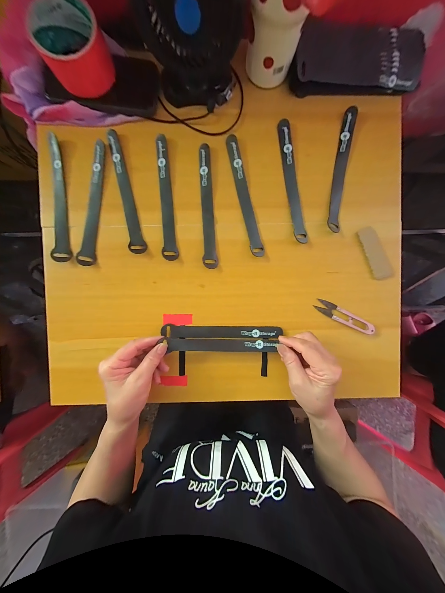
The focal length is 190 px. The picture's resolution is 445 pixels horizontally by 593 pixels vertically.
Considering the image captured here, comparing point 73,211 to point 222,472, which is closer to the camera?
point 222,472

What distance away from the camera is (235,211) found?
1.018 feet

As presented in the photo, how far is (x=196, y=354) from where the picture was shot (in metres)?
0.33

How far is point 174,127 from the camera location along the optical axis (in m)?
0.31

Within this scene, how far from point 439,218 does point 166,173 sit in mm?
1108

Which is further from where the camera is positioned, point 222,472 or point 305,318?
point 305,318

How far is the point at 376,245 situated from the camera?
12.35 inches

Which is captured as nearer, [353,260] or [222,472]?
[222,472]

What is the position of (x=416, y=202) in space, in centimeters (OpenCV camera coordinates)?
(87.4, -42.3, 85.5)

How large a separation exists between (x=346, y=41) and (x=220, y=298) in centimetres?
43.3

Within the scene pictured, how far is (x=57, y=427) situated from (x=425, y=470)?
58.49 inches

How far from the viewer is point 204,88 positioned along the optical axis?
0.29 metres

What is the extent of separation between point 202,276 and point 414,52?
18.76 inches

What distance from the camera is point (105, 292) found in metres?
0.33

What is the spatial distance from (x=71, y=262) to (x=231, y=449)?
39.3 centimetres

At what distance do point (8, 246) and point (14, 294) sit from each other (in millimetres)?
216

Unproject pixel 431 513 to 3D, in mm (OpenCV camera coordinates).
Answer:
(1089, 1130, 985)

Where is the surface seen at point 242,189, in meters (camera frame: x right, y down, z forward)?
(0.033, -0.176, 0.310)

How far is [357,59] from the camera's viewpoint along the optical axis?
0.29 m

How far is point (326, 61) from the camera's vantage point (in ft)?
0.94

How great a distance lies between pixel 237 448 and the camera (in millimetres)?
291
